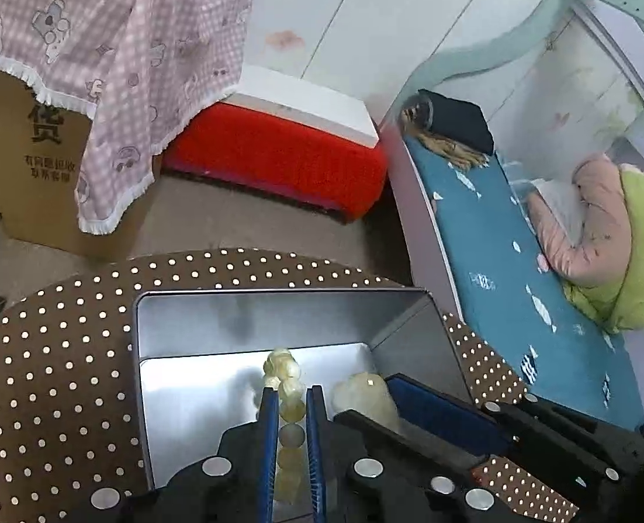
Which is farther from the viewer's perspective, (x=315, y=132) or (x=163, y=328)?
(x=315, y=132)

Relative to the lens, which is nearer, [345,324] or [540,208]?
[345,324]

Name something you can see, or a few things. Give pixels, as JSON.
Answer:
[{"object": "bead bracelet", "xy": [287, 383]}]

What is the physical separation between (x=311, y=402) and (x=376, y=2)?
1.401 meters

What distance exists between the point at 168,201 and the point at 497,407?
4.058ft

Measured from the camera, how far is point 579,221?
114.7 cm

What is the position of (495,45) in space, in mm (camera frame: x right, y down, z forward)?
(699, -884, 1139)

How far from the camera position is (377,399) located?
134 millimetres

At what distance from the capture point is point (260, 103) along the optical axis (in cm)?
107.4

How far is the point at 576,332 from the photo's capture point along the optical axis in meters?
1.027

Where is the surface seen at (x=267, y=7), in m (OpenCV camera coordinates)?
(-0.172, -0.928, 1.064)

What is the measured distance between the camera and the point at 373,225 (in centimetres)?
154.9

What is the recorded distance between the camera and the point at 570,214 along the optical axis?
46.69 inches

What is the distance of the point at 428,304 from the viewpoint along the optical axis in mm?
184

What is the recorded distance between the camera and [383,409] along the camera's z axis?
13.4cm

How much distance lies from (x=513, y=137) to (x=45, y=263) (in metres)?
1.947

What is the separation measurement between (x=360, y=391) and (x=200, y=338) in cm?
7.9

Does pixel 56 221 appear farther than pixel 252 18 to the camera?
No
